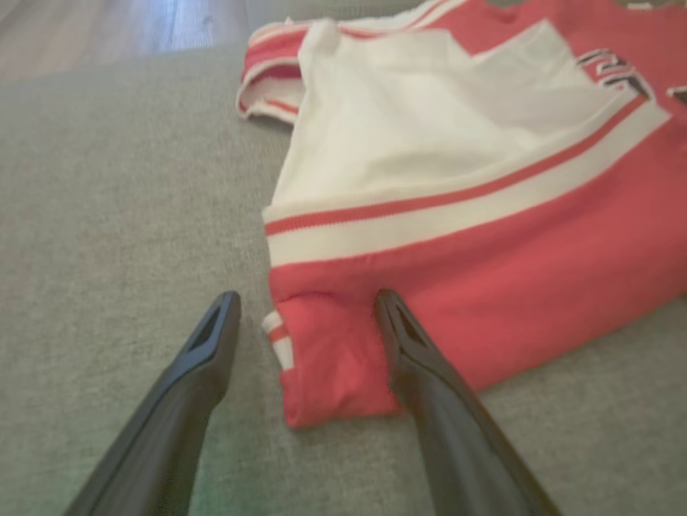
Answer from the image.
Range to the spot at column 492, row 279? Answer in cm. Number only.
10.5
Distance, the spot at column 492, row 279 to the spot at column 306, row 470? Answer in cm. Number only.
7.2
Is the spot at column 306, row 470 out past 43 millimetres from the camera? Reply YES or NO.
YES
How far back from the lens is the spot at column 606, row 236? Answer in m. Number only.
0.110
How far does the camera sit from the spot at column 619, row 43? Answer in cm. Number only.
22.1
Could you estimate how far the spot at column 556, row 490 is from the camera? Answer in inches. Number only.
3.3
